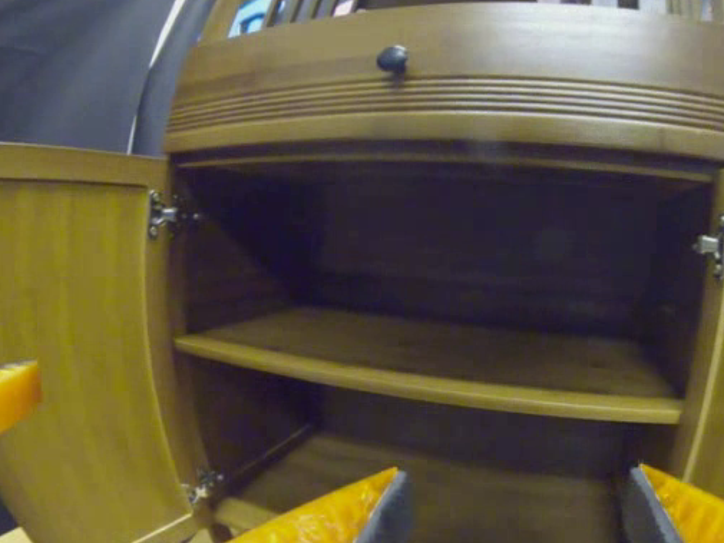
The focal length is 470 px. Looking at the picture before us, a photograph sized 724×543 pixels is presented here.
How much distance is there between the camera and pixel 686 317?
32.3 cm

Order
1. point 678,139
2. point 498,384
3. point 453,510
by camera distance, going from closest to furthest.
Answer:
point 678,139
point 498,384
point 453,510

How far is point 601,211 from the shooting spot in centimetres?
57.1

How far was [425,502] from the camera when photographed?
0.568 meters

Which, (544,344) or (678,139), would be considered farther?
(544,344)

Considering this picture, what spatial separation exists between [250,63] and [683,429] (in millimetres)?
567

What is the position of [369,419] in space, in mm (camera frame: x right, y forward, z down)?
(1, 773, 289)

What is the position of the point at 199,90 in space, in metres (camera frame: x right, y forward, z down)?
(-0.194, 0.452, -0.218)

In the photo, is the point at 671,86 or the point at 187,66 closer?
the point at 671,86

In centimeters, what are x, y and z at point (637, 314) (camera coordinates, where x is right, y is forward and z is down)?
(37.4, 54.6, 6.6)

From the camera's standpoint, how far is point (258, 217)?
2.103 feet

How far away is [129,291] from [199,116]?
0.710 feet

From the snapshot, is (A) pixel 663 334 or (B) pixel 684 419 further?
(A) pixel 663 334

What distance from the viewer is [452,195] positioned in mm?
660

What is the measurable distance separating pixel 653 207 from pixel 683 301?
0.859 feet

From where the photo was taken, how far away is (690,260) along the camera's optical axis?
1.072 feet

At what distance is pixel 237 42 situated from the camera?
438 mm

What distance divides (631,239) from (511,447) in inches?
16.62

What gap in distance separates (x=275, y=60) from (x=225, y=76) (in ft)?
0.199

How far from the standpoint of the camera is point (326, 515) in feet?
0.376

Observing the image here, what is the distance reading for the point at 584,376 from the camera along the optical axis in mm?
385

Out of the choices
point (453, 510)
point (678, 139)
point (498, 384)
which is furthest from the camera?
point (453, 510)

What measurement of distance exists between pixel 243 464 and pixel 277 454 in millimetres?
90
